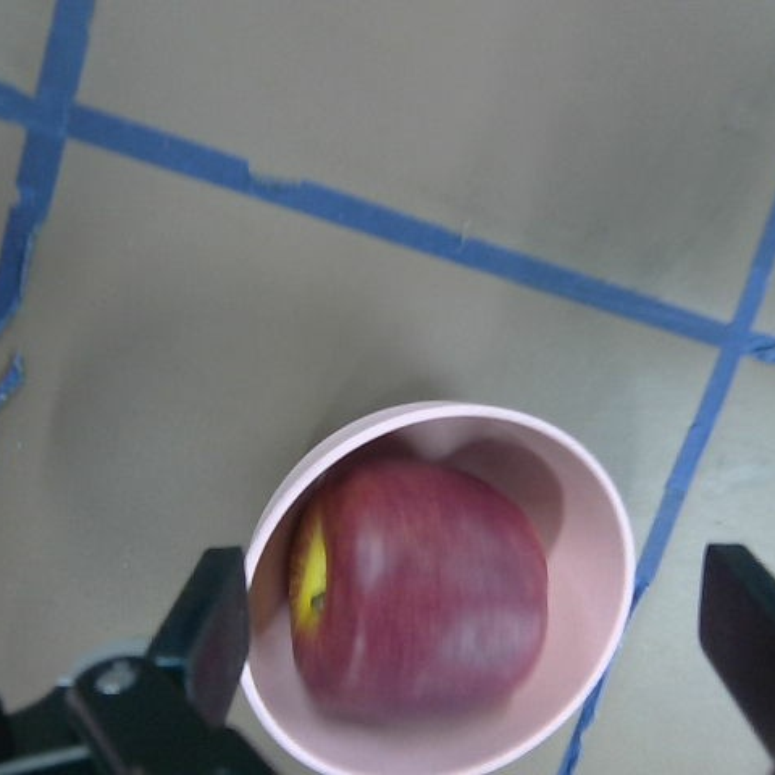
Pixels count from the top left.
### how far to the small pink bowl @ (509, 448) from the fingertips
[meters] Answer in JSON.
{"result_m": 0.087}

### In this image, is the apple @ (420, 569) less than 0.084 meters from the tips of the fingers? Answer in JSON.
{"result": true}

